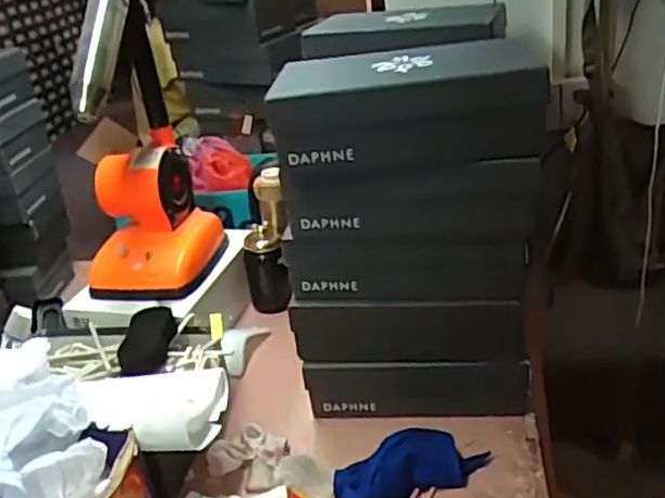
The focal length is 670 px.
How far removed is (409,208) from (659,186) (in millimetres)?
644

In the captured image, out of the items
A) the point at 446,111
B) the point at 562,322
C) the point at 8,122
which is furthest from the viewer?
the point at 562,322

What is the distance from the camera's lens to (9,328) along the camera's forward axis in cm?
111.2

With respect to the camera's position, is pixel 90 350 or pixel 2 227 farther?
pixel 2 227

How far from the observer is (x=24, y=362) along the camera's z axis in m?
0.787

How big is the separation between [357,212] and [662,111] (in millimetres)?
695

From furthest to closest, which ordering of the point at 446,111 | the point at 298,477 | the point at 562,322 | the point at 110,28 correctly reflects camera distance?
the point at 562,322, the point at 110,28, the point at 298,477, the point at 446,111

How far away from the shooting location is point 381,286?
0.844 m

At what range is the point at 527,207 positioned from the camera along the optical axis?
2.605 feet

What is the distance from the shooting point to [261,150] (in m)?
1.463

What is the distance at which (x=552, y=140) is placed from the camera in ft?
3.822

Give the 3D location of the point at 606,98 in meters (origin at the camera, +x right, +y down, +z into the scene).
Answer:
(0.493, -0.271, 1.200)

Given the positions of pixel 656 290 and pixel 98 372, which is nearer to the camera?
pixel 98 372

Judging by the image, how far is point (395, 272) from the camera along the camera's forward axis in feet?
2.728

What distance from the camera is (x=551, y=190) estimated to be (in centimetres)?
121.0

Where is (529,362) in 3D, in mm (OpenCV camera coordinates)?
(255, 147, 869)

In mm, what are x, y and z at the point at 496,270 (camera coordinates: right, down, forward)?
(201, 26, 820)

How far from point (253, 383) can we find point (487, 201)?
46.4 centimetres

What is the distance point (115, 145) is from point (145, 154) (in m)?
1.886

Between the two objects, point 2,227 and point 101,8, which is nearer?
point 101,8

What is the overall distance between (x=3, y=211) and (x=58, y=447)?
0.555 m

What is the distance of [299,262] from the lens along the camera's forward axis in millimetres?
849

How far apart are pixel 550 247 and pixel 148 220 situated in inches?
28.88
